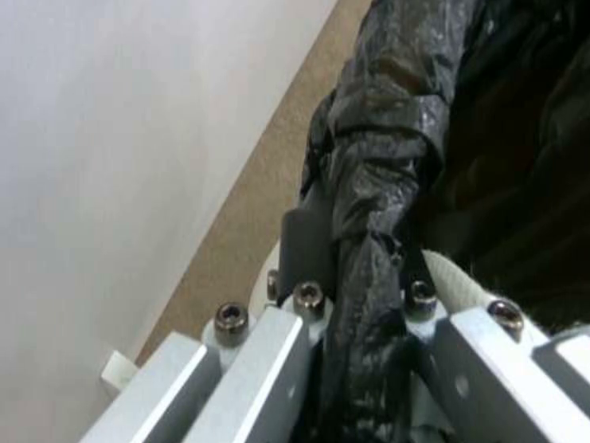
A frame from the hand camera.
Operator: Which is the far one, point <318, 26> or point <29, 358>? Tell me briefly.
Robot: Between point <318, 26> and point <29, 358>, the greater distance from the camera belongs to point <318, 26>.
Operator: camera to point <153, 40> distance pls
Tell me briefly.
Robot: Point <153, 40> appears at a camera distance of 254mm.
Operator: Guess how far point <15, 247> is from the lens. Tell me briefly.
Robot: From the viewpoint of this photo, point <15, 247> is 205mm away.
